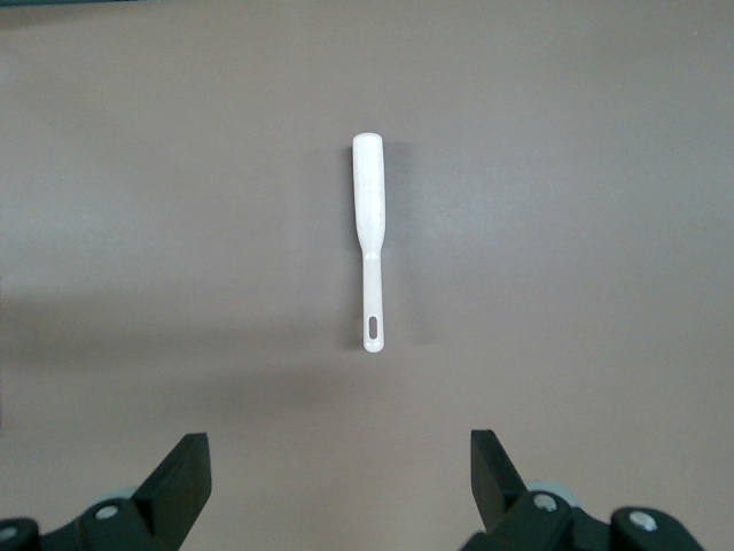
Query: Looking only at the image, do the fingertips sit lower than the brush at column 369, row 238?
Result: Yes.
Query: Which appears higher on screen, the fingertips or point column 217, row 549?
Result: The fingertips are higher in the image.
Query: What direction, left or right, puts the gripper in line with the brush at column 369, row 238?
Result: It's right for the brush at column 369, row 238.
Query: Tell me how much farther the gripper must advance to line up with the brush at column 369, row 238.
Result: Approximately 0.41 metres.
